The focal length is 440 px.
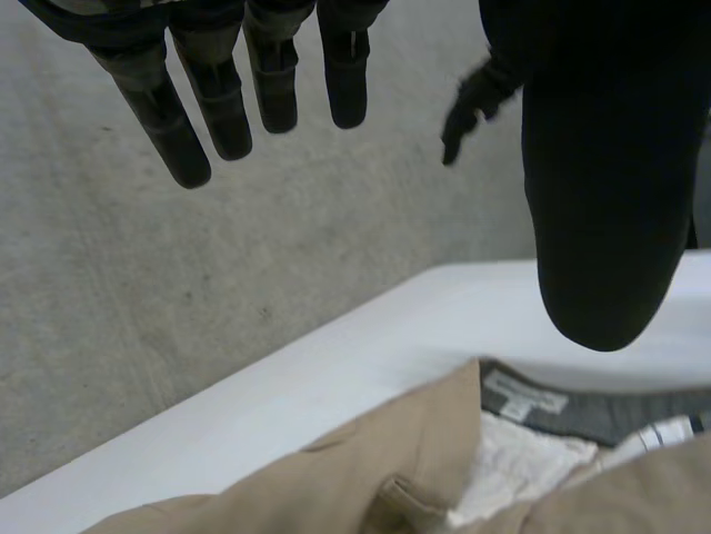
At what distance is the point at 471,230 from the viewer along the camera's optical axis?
113.7 centimetres

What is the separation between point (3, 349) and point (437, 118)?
3.131 ft

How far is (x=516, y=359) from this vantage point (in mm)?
479

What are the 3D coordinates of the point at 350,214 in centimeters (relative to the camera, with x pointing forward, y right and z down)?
(90.2, -1.3, -11.7)

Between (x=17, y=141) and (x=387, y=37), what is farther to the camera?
(x=387, y=37)

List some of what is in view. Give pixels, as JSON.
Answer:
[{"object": "shorts", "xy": [367, 480]}]

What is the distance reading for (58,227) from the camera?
59.8cm

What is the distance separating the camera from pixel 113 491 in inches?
18.79

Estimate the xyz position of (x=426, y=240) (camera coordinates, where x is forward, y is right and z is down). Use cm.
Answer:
(103.3, 16.4, -7.0)

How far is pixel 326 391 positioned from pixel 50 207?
1.484 feet

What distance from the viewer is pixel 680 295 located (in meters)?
0.506

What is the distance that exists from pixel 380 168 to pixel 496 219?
42.4 cm

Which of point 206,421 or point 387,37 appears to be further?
point 387,37

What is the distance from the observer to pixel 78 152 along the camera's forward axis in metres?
0.615

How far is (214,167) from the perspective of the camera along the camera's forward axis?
28.74 inches

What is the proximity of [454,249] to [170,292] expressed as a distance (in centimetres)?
68.4

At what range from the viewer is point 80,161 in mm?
616

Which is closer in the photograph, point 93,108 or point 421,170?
point 93,108
